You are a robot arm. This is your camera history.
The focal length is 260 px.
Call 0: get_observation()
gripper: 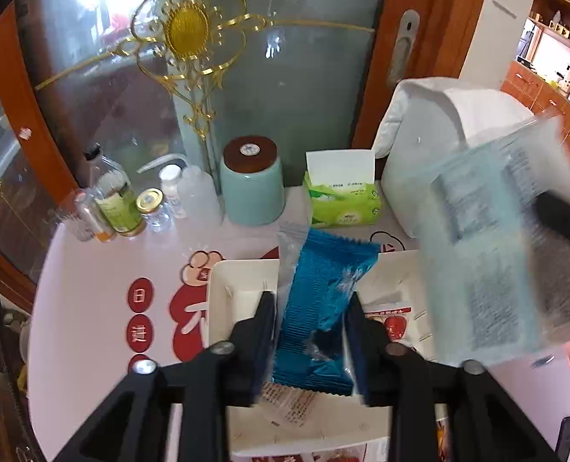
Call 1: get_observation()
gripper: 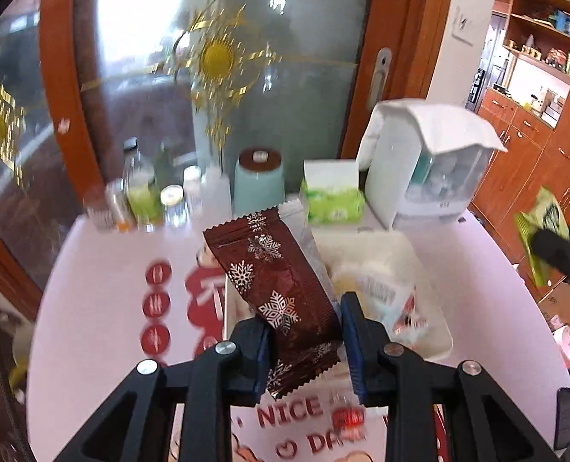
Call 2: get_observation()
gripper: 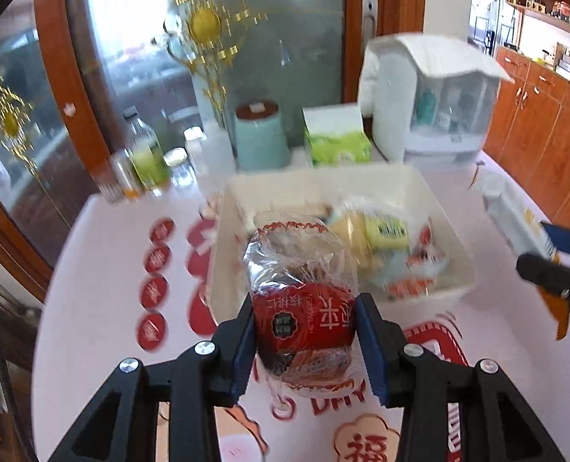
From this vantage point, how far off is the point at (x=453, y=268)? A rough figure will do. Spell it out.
Twenty-nine centimetres.

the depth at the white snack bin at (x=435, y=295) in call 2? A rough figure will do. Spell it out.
Twenty-four centimetres.

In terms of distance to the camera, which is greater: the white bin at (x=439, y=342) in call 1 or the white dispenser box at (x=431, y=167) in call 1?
The white dispenser box.

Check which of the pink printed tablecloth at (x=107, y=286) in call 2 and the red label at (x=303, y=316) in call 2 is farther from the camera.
The pink printed tablecloth.

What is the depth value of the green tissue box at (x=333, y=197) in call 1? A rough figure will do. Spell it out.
Fifty-five centimetres.

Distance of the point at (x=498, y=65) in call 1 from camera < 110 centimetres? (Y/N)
N.

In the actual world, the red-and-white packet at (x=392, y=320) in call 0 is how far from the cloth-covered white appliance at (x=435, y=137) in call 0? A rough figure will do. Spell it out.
Twenty-seven centimetres.

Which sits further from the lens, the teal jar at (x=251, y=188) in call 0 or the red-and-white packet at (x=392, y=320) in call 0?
The teal jar.

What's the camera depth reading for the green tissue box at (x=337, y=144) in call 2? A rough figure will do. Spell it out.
Fifty centimetres.

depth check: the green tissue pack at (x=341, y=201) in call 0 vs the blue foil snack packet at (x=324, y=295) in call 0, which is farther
The green tissue pack.

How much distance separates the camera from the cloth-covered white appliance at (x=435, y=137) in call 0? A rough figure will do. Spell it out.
Thirty-two centimetres.

